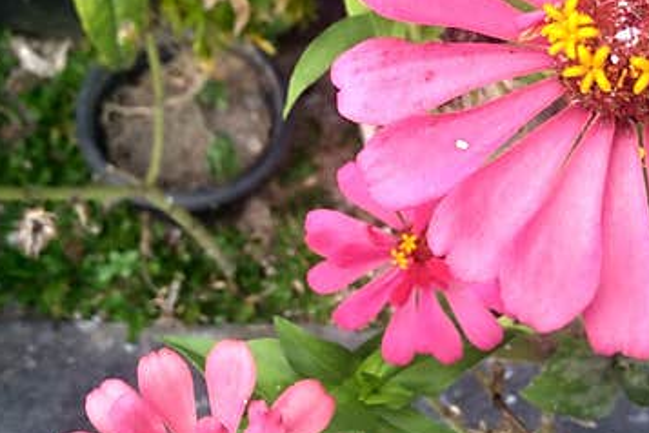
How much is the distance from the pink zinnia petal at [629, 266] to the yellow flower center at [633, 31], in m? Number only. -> 0.032
